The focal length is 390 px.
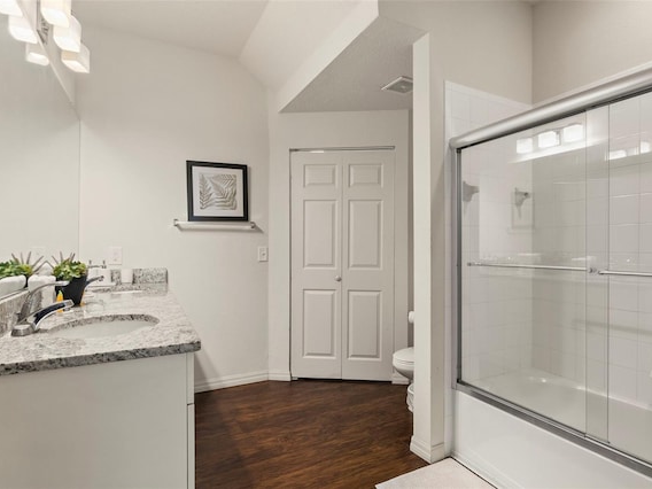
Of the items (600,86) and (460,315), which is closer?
(600,86)

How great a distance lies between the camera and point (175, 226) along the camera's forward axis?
2988 mm

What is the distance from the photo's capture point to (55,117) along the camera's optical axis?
2.16m

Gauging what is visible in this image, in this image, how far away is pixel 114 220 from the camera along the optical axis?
9.24ft

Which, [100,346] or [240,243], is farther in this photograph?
[240,243]

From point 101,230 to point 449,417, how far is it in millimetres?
2551

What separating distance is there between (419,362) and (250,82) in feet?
8.37

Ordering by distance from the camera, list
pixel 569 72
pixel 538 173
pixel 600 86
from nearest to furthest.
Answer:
1. pixel 600 86
2. pixel 538 173
3. pixel 569 72

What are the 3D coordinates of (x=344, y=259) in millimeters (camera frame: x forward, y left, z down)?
(3230, -161, 129)

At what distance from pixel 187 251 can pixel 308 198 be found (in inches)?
40.9

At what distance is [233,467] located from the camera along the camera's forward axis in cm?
198

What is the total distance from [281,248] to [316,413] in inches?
52.4

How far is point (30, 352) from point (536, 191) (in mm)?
2203

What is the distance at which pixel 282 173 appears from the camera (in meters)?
3.26

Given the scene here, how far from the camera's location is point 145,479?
1.10m

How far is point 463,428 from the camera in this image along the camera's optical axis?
1979mm

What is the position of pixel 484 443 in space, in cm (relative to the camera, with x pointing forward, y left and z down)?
(185, -77, 97)

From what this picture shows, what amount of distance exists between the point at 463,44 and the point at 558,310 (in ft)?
5.07

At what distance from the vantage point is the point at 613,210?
168cm

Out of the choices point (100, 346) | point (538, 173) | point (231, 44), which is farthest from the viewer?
point (231, 44)

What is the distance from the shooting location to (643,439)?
1433 mm

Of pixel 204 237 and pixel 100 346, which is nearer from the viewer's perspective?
pixel 100 346

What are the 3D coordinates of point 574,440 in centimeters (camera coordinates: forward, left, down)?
(149, -98, 77)
